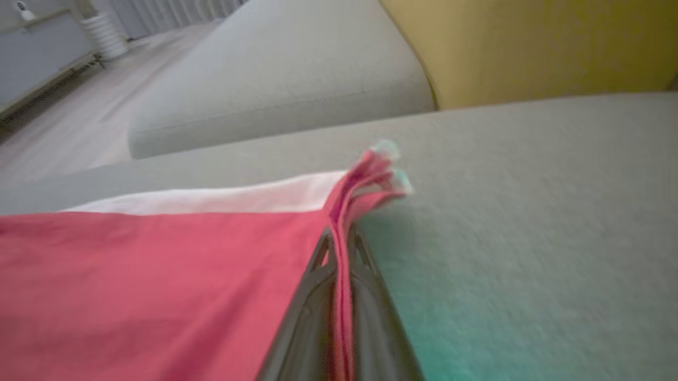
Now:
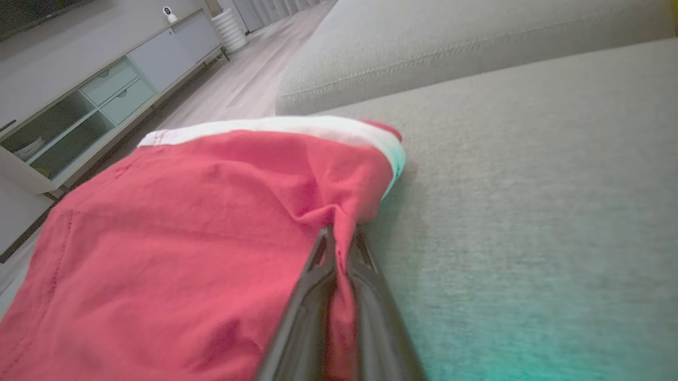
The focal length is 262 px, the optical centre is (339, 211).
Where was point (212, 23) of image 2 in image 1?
[83, 26]
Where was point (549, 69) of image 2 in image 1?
[293, 145]
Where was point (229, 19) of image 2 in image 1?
[105, 24]
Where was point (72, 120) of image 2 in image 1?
out of view
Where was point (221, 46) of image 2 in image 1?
[95, 53]
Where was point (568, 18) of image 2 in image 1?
[356, 90]
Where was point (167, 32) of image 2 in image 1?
[19, 32]
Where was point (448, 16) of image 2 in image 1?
[277, 77]
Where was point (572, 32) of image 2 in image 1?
[360, 100]
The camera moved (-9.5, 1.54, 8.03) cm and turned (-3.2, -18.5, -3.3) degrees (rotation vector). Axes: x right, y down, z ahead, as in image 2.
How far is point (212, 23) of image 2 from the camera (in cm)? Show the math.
In image 1: (83, 26)
Lens distortion: too large to triangulate
Estimated depth ≈ 253.1 cm
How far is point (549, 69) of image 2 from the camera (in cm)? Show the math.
In image 1: (293, 145)
Lens distortion: too large to triangulate
Estimated depth ≈ 16.4 cm
